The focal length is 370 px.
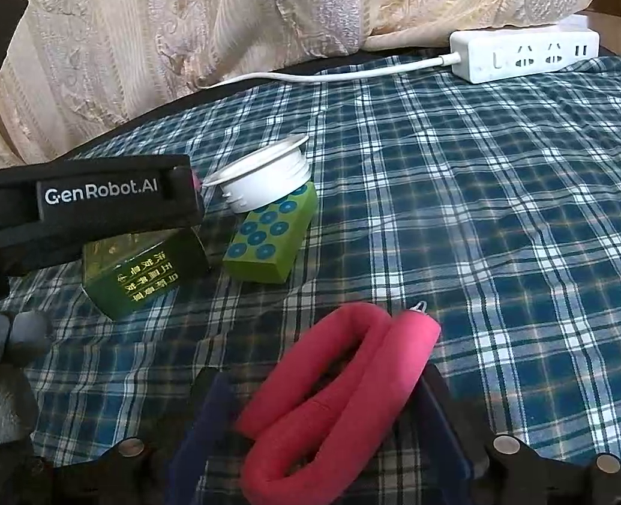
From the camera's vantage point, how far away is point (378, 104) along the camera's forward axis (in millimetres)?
280

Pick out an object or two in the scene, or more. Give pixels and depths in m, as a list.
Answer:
- green dotted block [271,239]: 0.172 m
- folded pink foam tube [337,407]: 0.102 m
- white power strip [523,56]: 0.262 m

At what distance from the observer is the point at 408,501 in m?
0.093

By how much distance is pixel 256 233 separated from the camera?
178mm

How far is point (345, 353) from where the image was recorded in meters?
0.122

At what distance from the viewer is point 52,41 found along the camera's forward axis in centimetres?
32.6

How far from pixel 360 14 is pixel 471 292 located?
29.3 centimetres

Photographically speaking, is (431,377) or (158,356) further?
(158,356)

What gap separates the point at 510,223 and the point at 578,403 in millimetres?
92

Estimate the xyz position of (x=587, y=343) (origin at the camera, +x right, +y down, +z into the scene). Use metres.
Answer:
(0.106, 0.033, 0.109)

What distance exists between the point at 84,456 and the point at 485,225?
0.719 feet

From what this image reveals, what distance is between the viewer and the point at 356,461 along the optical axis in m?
0.087

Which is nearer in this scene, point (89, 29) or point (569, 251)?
point (569, 251)

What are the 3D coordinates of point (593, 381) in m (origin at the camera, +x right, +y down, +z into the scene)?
(0.102, 0.045, 0.099)

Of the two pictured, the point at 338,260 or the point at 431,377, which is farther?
the point at 338,260

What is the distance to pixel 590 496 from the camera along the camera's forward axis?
0.153 ft

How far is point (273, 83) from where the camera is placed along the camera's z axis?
14.67 inches

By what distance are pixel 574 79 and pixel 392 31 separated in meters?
0.189
